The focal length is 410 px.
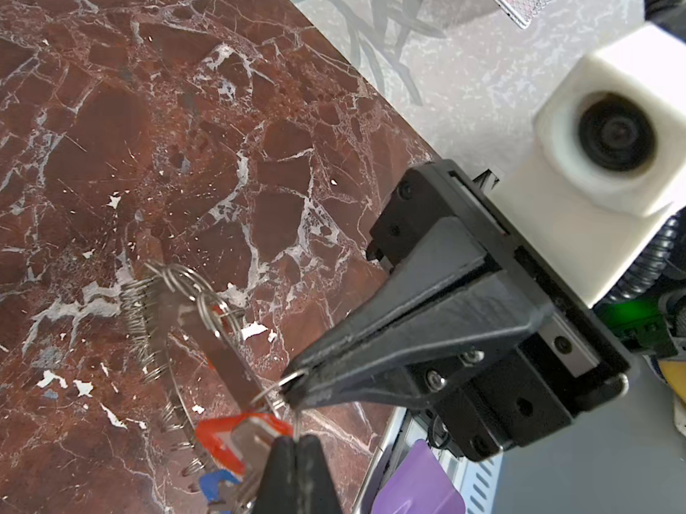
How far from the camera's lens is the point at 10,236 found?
0.28 meters

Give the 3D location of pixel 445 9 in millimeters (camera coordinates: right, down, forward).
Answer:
(139, -324, 570)

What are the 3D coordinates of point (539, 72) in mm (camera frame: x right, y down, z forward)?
(261, -235, 572)

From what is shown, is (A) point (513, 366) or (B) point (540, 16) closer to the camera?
(A) point (513, 366)

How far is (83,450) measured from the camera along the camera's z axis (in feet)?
0.86

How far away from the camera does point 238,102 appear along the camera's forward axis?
0.45 meters

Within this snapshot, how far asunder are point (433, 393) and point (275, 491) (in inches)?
4.04

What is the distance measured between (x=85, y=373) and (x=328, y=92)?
1.392 ft

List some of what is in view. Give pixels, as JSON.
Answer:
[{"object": "keyring", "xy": [220, 350]}, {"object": "blue key", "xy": [212, 485]}]

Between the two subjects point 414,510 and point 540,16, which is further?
point 540,16

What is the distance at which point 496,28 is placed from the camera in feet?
1.84

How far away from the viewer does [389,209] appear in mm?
188

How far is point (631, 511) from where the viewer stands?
54.7cm

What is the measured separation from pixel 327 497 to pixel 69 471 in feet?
0.87

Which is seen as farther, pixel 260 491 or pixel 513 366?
pixel 513 366

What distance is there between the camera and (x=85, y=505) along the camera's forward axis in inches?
10.04

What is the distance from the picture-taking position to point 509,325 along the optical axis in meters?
0.14

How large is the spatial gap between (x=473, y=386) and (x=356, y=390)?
5.8 centimetres
